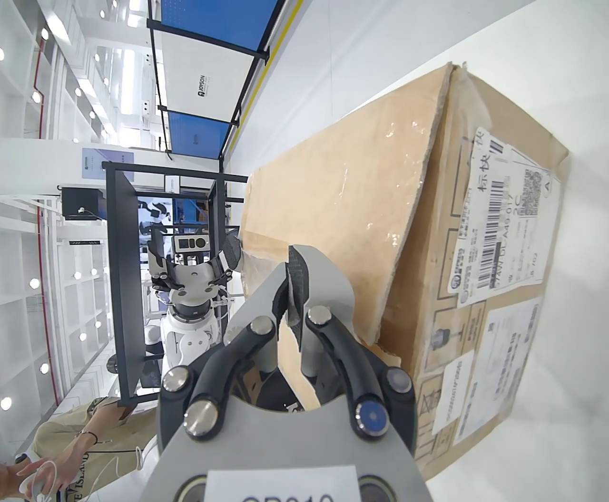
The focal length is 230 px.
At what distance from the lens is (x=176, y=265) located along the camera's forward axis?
13.28 inches

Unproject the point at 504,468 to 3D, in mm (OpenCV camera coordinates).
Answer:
(202, 214, 196)

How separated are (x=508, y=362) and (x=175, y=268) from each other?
38.7 centimetres

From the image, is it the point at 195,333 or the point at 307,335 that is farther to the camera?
the point at 195,333

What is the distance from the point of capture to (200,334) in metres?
0.41

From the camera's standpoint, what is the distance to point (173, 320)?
1.267 feet

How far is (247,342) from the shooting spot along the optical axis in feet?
0.25

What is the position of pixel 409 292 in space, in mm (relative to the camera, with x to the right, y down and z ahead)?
(56, 22, 113)

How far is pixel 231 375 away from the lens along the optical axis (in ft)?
0.22

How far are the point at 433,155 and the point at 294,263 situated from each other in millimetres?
81

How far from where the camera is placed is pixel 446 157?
97 mm

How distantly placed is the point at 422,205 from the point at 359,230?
0.04 metres

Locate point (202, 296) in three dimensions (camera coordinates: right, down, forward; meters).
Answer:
(-0.147, 0.076, 0.356)

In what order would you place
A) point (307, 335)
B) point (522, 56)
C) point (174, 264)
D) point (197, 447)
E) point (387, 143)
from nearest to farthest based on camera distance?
point (197, 447) < point (307, 335) < point (387, 143) < point (522, 56) < point (174, 264)

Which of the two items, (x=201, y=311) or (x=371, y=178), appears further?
(x=201, y=311)

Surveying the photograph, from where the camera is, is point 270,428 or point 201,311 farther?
point 201,311

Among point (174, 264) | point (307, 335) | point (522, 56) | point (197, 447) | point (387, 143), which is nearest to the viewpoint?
point (197, 447)

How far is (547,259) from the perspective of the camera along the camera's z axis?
165 millimetres

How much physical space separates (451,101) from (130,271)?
0.90m

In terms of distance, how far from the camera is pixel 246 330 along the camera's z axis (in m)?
0.08

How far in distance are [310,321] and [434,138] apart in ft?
0.32

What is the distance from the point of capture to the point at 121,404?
636 millimetres

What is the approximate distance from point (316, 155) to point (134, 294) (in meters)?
0.86
